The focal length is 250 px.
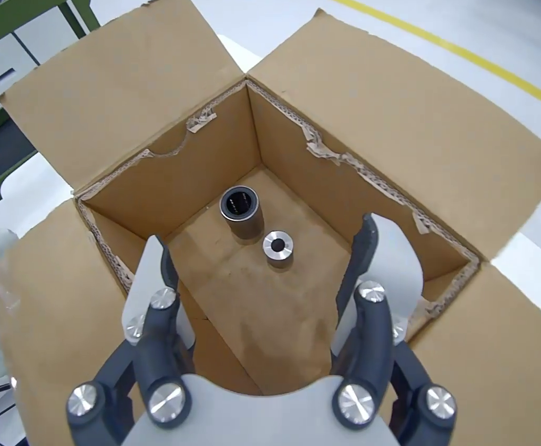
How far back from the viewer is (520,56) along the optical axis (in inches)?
51.98

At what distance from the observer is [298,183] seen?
0.361 metres

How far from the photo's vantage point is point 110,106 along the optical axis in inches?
9.89

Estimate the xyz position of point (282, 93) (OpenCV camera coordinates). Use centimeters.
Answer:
(1.1, -13.8, 26.6)

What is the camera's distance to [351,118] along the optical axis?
0.237m

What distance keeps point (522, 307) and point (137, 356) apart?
243 mm

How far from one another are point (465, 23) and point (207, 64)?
6.825 feet

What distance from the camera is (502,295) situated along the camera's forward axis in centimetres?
17.0

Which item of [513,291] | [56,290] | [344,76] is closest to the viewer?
[513,291]

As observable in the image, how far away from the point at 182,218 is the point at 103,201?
0.129 metres

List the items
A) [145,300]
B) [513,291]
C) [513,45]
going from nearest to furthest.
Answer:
[145,300] → [513,291] → [513,45]

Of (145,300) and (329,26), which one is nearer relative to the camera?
(145,300)

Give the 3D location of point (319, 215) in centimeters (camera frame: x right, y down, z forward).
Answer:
(7.1, -1.2, 37.5)

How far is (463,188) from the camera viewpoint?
197mm

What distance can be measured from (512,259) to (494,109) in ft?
0.796

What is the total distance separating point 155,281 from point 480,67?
1.946m

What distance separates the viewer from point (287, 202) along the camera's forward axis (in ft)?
1.284

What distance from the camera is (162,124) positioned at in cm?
26.5

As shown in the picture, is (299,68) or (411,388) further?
(299,68)

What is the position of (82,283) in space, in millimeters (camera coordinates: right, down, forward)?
(-160, 51, 207)

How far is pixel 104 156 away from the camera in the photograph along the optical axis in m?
0.252

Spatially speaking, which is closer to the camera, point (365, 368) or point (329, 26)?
point (365, 368)

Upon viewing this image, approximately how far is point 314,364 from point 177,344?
0.902ft
